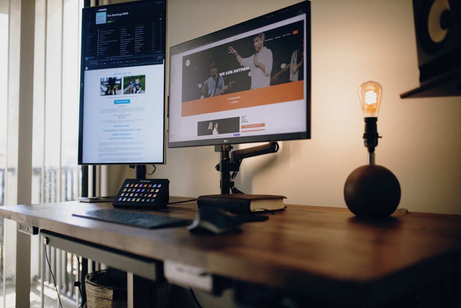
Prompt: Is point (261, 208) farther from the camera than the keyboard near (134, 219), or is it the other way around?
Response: Point (261, 208)

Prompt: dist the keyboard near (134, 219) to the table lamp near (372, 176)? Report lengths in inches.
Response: 22.4 in

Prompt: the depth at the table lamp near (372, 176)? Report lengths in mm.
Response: 1087 mm

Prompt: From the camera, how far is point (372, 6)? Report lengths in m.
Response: 1.352 m

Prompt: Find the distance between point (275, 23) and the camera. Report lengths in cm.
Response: 129.9 cm

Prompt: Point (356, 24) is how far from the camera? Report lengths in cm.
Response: 138.2 cm

